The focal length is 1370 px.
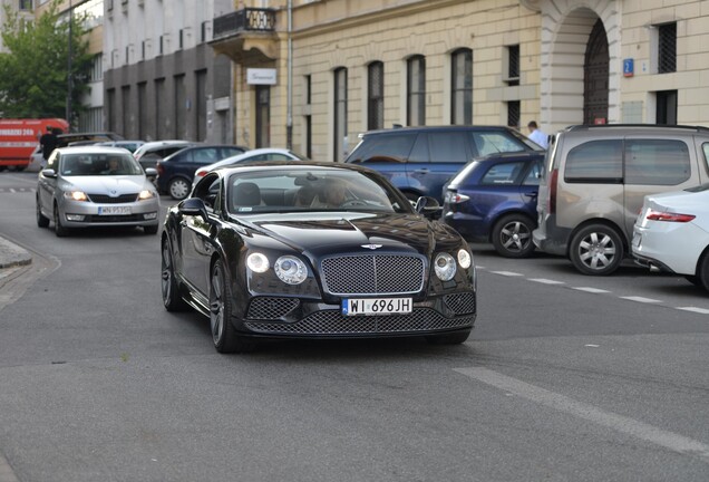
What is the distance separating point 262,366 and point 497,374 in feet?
5.37

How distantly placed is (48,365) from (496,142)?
45.3 feet

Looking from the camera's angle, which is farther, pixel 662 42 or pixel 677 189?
pixel 662 42

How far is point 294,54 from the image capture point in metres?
47.0

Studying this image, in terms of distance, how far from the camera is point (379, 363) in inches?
374

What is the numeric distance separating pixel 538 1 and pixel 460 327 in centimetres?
2296

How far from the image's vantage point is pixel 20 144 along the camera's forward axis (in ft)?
230

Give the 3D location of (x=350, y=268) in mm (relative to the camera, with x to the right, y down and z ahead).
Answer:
(-27, 188, 9391)

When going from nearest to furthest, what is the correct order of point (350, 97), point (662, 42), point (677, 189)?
point (677, 189)
point (662, 42)
point (350, 97)

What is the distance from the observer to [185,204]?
37.3 ft

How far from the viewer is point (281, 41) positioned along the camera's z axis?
47.3 meters

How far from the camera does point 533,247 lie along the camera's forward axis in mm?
19172

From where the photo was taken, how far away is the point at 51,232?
2483cm

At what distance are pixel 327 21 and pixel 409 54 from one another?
19.7ft

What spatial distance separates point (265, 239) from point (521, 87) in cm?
2366

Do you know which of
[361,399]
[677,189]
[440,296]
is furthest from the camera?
[677,189]

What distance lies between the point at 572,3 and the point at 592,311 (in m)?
18.8

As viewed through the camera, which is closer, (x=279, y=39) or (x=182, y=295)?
(x=182, y=295)

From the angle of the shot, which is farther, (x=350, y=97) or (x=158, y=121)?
(x=158, y=121)

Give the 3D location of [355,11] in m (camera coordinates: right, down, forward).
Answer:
(0.02, -6.98, 41.69)

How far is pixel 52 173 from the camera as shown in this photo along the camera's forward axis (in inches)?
955

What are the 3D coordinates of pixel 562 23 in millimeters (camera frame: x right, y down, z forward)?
(4725, -4928, 31078)

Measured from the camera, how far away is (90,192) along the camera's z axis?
23219mm
